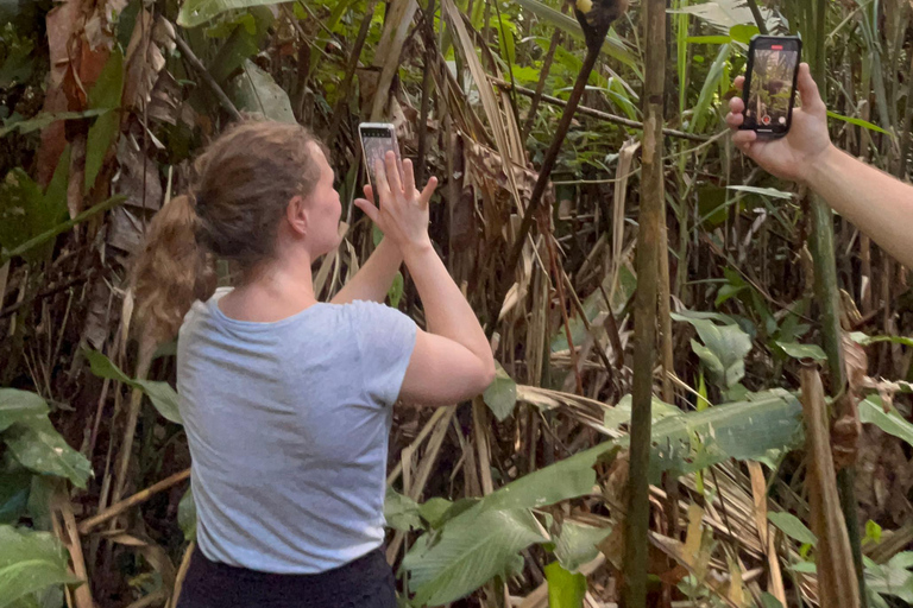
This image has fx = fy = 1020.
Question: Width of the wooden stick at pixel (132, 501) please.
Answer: 0.02 meters

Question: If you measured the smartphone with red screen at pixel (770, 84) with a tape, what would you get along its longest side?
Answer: 0.17 meters

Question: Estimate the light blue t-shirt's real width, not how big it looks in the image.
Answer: 0.43 meters

